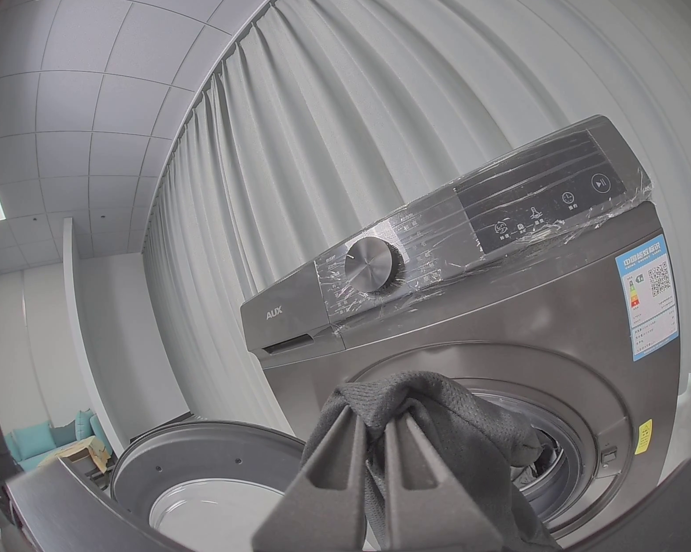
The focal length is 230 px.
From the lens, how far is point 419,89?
64.8cm

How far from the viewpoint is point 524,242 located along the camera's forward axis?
0.529ft

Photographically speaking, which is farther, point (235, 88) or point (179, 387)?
point (179, 387)

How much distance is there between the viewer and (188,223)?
1.79 meters

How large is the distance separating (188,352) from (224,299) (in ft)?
4.71

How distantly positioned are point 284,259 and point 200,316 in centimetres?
130.9

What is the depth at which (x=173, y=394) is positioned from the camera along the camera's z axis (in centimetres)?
290.4

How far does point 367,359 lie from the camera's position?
0.27 meters

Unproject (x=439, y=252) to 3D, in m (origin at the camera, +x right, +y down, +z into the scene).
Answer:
(0.090, -0.023, 0.208)

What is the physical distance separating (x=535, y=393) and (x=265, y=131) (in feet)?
4.74

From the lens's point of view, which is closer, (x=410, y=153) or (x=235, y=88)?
(x=410, y=153)

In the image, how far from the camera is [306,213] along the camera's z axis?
3.358ft

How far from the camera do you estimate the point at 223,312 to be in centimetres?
152.3

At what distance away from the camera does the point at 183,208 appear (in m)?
1.88

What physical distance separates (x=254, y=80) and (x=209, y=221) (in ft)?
3.23

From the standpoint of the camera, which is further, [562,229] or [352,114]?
[352,114]

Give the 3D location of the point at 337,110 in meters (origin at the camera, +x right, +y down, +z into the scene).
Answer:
(-0.049, -0.690, 0.835)
